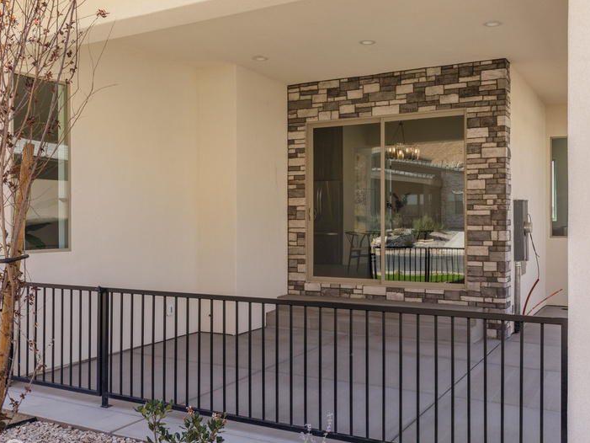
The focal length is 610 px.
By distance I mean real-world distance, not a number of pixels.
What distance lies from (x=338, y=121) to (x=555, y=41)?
2.50 metres

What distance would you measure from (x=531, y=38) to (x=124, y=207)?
411 cm

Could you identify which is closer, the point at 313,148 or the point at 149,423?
the point at 149,423

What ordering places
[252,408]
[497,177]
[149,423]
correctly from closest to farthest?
[149,423], [252,408], [497,177]

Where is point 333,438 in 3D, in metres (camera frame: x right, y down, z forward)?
(0.20, 1.14, 3.24)

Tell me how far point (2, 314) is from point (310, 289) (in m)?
5.42

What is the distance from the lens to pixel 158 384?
4569mm

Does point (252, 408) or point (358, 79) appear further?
point (358, 79)

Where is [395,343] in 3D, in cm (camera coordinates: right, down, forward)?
(99, 121, 610)

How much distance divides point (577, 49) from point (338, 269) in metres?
4.88

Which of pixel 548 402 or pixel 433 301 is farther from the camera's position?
pixel 433 301

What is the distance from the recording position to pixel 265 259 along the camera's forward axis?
7026mm

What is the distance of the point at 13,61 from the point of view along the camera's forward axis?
213 centimetres

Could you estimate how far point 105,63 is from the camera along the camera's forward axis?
5516mm

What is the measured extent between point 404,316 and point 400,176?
1.67 meters

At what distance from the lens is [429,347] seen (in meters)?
5.99

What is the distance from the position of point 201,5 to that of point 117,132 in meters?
2.28

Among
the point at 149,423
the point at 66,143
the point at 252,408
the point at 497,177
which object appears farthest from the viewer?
the point at 497,177

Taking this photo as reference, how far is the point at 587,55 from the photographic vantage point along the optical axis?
2.72 meters

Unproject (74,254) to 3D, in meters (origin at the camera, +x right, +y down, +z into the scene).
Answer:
(-1.91, 0.29, 5.24)

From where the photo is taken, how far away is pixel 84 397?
14.3ft

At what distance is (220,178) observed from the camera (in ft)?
21.6

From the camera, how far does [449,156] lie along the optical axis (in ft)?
22.6
